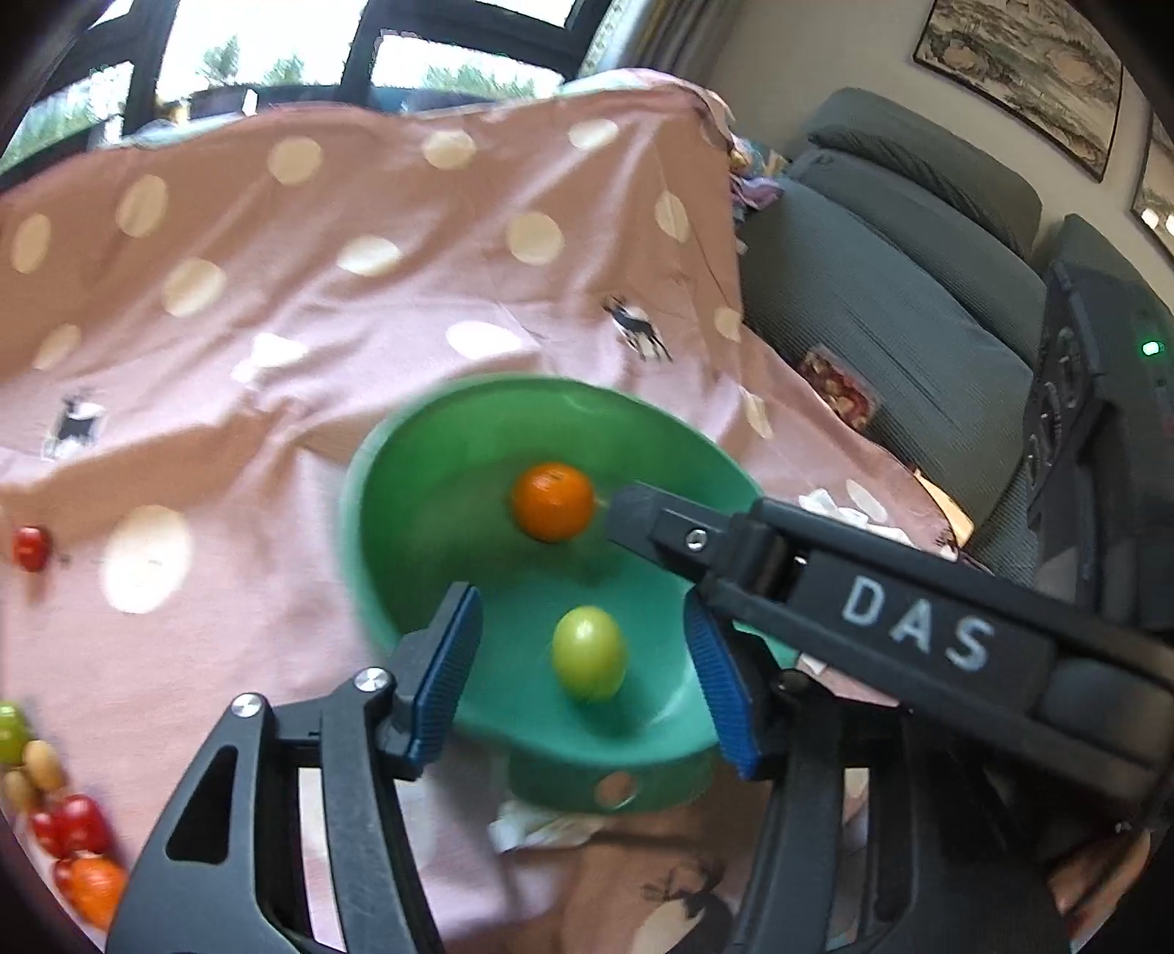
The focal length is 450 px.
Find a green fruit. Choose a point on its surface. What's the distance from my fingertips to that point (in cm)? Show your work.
Where the fingertips would meet: at (587, 597), depth ≈ 13.1 cm
Green fruit: at (589, 652), depth ≈ 17.0 cm
Forward = object depth − fingertip depth = 17.0 − 13.1 = 3.9 cm
Right of the fingertips ≈ 0.1 cm
Down from the fingertips ≈ 3.3 cm
Straight-line distance = √(forward² + right² + down²) = √(3.9² + 0.1² + 3.3²) = 5.1 cm
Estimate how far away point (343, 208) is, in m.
0.381
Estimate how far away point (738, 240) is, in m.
0.613
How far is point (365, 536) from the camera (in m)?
0.154
